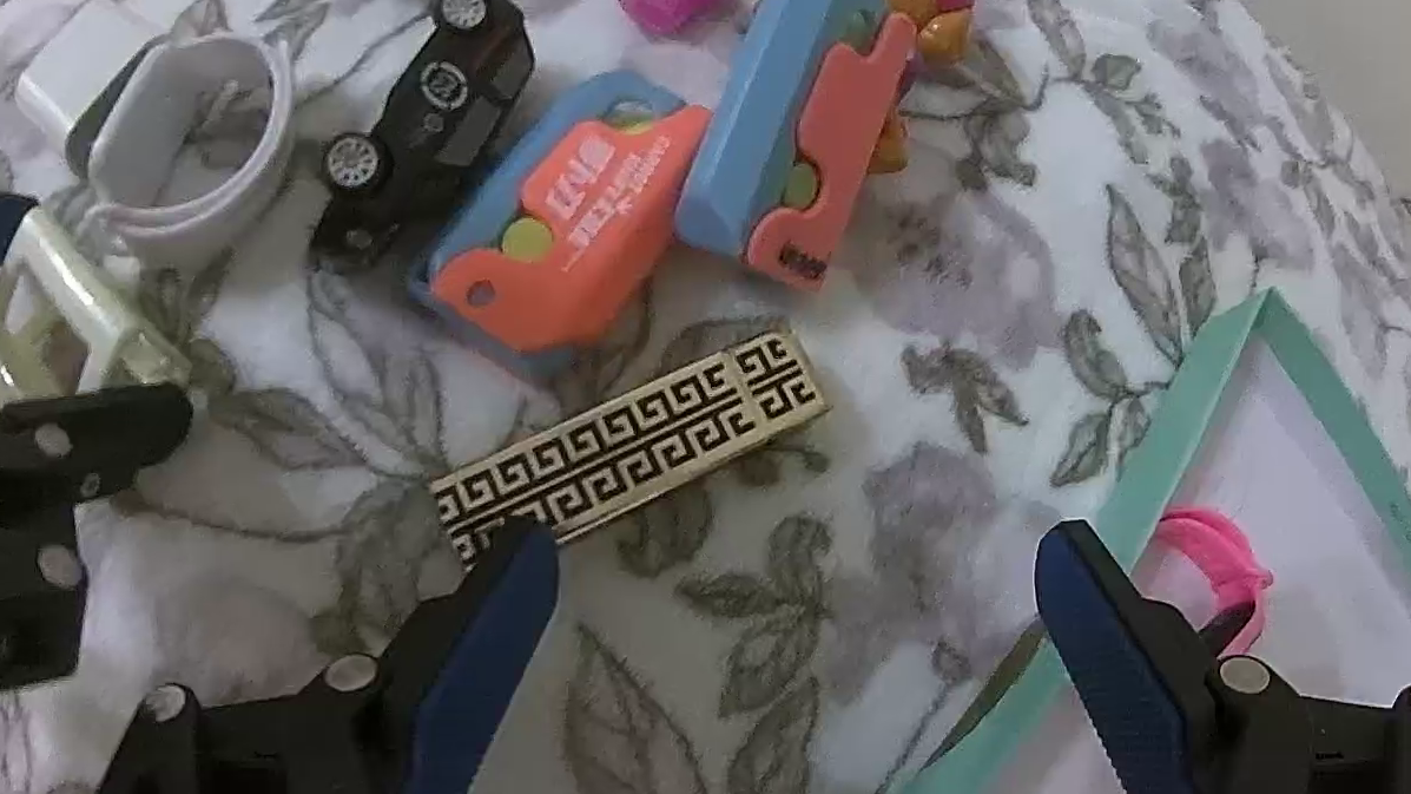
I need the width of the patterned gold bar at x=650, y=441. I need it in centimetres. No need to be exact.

To fit around the patterned gold bar at x=650, y=441, the fingers should spread 2 centimetres.

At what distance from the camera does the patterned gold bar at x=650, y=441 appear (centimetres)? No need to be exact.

Along the camera's viewing axis, the patterned gold bar at x=650, y=441 is 13 centimetres out.

